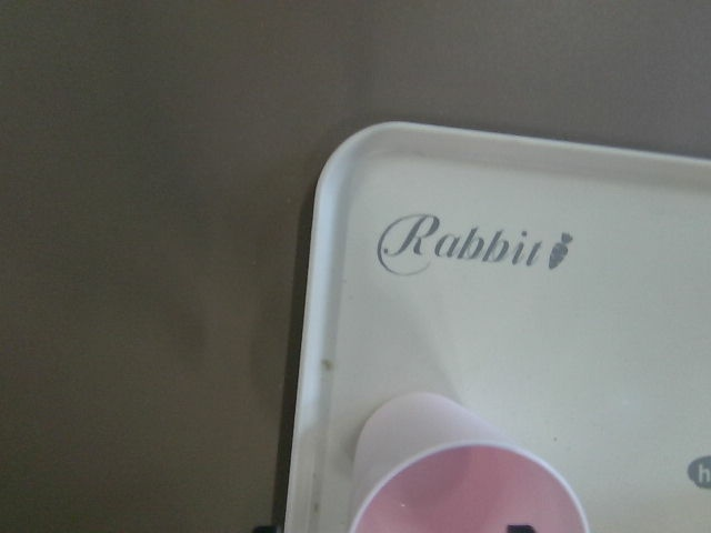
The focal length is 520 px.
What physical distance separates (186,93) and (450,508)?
0.218 m

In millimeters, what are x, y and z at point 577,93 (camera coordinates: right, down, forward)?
(100, -79, 233)

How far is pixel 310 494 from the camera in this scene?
0.236 m

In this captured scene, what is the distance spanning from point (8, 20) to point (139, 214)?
0.321 ft

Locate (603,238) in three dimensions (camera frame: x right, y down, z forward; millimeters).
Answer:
(113, -14, 237)

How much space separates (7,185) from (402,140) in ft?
0.562

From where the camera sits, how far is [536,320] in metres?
0.237

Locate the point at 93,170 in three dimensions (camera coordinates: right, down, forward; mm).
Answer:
(-113, -43, 223)

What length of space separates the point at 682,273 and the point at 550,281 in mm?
63

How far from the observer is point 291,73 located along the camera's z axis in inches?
8.87

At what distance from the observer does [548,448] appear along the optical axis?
241mm

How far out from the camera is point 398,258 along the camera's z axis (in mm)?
231

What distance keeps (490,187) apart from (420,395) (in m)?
0.099

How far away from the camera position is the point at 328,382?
23.3 cm

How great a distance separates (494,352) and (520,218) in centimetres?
6.2

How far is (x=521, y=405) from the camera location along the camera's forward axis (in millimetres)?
239

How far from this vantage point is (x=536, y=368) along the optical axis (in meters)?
0.238

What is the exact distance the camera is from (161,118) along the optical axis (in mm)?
223
